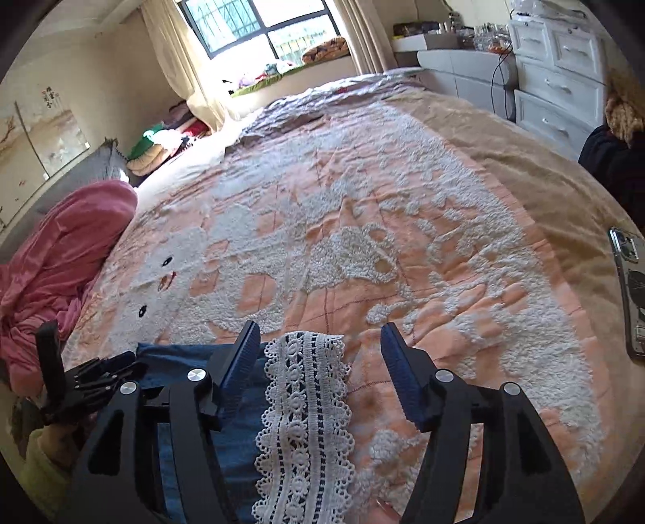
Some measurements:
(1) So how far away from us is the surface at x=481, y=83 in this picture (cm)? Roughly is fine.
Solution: 89 cm
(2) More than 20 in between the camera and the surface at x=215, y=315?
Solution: no
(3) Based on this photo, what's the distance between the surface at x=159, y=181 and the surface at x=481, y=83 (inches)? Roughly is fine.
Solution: 77 in
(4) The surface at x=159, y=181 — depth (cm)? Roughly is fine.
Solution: 115 cm
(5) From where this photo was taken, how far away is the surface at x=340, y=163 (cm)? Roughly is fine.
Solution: 38 cm
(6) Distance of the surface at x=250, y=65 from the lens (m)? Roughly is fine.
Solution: 2.21 m
